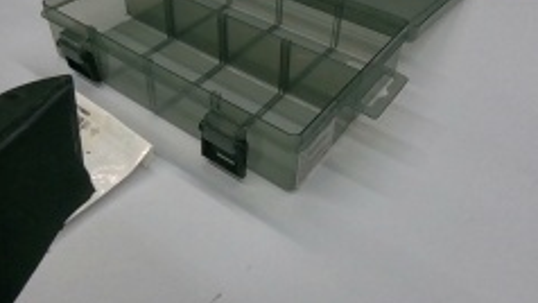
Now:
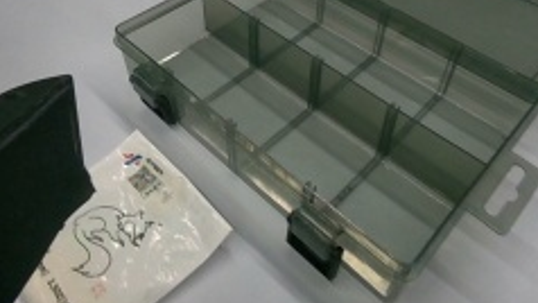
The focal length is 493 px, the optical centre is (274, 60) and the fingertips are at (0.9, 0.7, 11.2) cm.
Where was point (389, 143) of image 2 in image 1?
[288, 81]
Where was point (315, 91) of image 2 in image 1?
[224, 48]
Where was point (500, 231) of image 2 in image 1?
[374, 116]
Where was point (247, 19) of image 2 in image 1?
out of view
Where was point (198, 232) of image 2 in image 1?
[123, 154]
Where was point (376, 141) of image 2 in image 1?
[277, 80]
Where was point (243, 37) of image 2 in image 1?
[160, 16]
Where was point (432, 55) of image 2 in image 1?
[322, 17]
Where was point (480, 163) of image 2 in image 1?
[355, 70]
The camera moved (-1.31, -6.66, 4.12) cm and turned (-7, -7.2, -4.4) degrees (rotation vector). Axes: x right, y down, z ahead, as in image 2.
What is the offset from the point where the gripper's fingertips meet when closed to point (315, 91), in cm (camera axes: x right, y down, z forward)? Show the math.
In image 1: (224, 48)
Lens distortion: small
Corrected for the turn = (224, 48) rotated by (7, 7.2, 4.4) degrees = (289, -14)
Shift in y = -14 - 91 = -105 px
Pixels from centre = -14 - 60 = -74 px
Depth = (focal length · move down - pixels from centre · move ahead) / shift = (493 · (-6.66) - (-74) · 4.12) / (-105) = (-3283.38 - (-304.88)) / (-105) = -2978.5 / (-105) = 28.4 cm
Right of the camera = (x - centre x) · depth / focal length = (315 - 274) · 28.4 / 493 = 2.4 cm
Down from the camera = (y - centre y) · depth / focal length = (91 - 60) · 28.4 / 493 = 1.8 cm
From the fingertips = (right, down, depth) - fingertips = (2.4, 1.8, 28.4) - (0.9, 0.7, 11.2) = (1.5, 1.1, 17.2) cm
Between the fingers? no
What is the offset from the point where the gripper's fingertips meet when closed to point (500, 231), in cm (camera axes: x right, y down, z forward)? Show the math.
In image 1: (374, 116)
Lens distortion: small
Corrected for the turn = (374, 116) rotated by (7, 7.2, 4.4) degrees = (437, 66)
Shift in y = 66 - 231 = -165 px
Pixels from centre = 66 - 60 = 6 px
Depth = (focal length · move down - pixels from centre · move ahead) / shift = (493 · (-6.66) - 6 · 4.12) / (-165) = (-3283.38 - 24.72) / (-165) = -3308.1 / (-165) = 20.0 cm
Right of the camera = (x - centre x) · depth / focal length = (500 - 274) · 20.0 / 493 = 9.2 cm
Down from the camera = (y - centre y) · depth / focal length = (231 - 60) · 20.0 / 493 = 6.9 cm
From the fingertips = (right, down, depth) - fingertips = (9.2, 6.9, 20.0) - (0.9, 0.7, 11.2) = (8.3, 6.2, 8.8) cm
Between the fingers? no
